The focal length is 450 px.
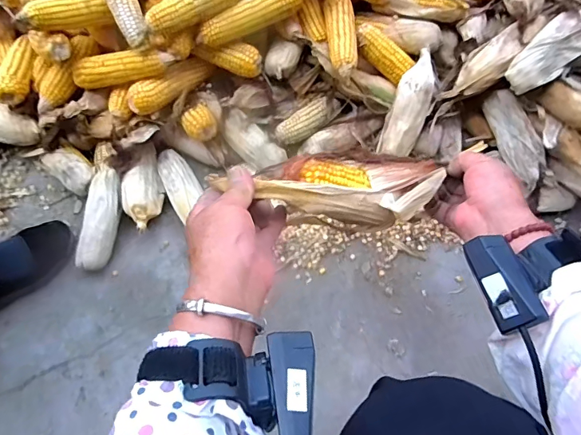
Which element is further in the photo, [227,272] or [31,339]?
[31,339]

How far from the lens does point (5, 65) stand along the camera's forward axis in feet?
2.576

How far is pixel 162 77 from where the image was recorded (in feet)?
2.522

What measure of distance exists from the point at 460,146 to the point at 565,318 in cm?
55.0

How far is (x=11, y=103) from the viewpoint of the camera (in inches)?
30.69

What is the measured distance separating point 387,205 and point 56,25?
62.2 centimetres

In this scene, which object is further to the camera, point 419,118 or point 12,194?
point 12,194

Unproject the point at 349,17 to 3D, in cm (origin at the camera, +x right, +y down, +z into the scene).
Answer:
(9.8, -33.3, 74.8)

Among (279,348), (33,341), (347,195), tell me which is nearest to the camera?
(279,348)

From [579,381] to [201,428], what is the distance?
235 mm

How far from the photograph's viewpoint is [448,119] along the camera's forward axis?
0.800 meters

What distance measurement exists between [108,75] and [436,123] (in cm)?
57.3

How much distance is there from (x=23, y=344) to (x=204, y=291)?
575 millimetres

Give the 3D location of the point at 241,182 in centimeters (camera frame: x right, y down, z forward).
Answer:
(-4.0, -2.9, 36.3)

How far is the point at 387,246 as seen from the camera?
2.613ft

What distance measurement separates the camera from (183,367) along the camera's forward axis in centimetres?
25.0

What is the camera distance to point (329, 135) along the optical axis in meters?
0.809

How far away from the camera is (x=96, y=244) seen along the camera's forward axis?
740 millimetres

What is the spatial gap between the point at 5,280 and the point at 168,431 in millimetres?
603

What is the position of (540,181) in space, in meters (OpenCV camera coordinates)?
(0.437, -0.063, 0.780)

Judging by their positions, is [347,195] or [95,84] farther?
[95,84]

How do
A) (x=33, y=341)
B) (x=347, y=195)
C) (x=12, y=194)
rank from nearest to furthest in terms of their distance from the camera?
(x=347, y=195) < (x=33, y=341) < (x=12, y=194)

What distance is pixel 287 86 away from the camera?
817mm
